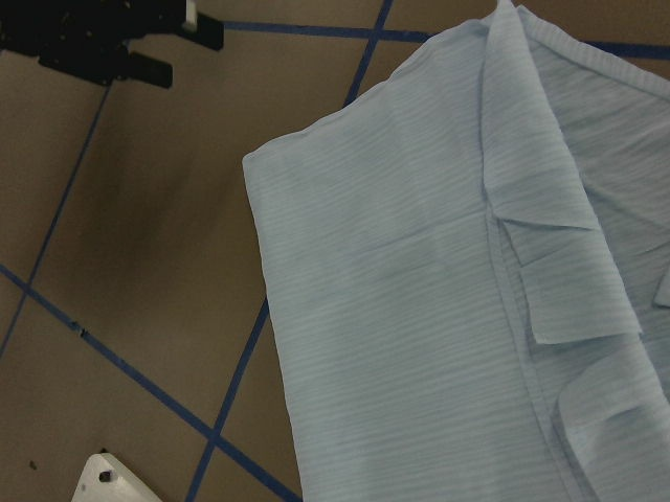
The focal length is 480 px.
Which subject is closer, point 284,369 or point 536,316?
point 536,316

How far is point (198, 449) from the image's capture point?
1.434 feet

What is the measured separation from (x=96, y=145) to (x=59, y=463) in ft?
1.261

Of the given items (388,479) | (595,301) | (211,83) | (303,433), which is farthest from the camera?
(211,83)

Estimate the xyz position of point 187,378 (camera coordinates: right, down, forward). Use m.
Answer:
(-0.141, 0.123, 0.462)

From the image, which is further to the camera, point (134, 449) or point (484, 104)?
point (134, 449)

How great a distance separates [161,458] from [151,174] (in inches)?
12.06

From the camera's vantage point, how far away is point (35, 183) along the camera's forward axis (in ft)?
2.253

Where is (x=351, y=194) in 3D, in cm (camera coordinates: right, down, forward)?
(1.3, -4.8, 41.4)

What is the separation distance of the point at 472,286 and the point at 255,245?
20.6 centimetres

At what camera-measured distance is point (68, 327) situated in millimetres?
574

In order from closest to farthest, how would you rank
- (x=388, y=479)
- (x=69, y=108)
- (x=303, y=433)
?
(x=388, y=479)
(x=303, y=433)
(x=69, y=108)

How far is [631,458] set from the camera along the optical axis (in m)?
0.279

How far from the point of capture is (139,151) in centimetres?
57.9

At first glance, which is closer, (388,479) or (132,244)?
(388,479)

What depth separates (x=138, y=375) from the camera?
49.7 cm

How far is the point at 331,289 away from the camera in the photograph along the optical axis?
15.81 inches

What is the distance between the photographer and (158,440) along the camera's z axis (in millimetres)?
463

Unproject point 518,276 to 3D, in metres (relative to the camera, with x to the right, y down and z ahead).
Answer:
(0.125, 0.019, 0.332)

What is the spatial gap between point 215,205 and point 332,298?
0.175 meters

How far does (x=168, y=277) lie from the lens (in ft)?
1.656

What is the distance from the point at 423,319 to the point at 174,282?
0.271 m

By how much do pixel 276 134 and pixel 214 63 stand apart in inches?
5.71
